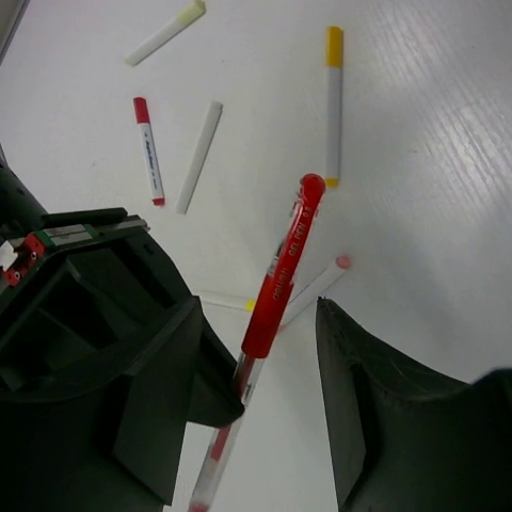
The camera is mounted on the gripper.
If both were identical tools, which would look larger to this wrist camera, the pink-tipped white pen located at (140, 104) or the red pen located at (277, 283)? Format: JSON
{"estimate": "the red pen"}
Suppose the red pen located at (277, 283) is to be moved into the pink-tipped white pen located at (140, 104)'s column of the photo. Is the needed shift toward the left? Format: JSON
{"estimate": "yes"}
If this photo were rotated 360 degrees, which side would the yellow-capped pen located at (335, 34) be on, left or right? Format: JSON
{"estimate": "right"}
If the camera image were mistakenly flipped horizontally, would the pink-tipped white pen located at (140, 104) appear to the right or left of the gripper? Format: JSON
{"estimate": "right"}
If you scatter-plot the objects' pixel coordinates on matplotlib's default y-up axes without inverting them, which of the yellow-capped pen located at (335, 34) or the red pen located at (277, 283) is plotted higher? Format: JSON
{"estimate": "the red pen"}
If the true camera distance of the red pen located at (277, 283) were mistakenly recorded as the distance of the pink-tipped white pen located at (140, 104), would the recorded value for the pink-tipped white pen located at (140, 104) be too low or too high? Format: JSON
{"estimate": "too low"}
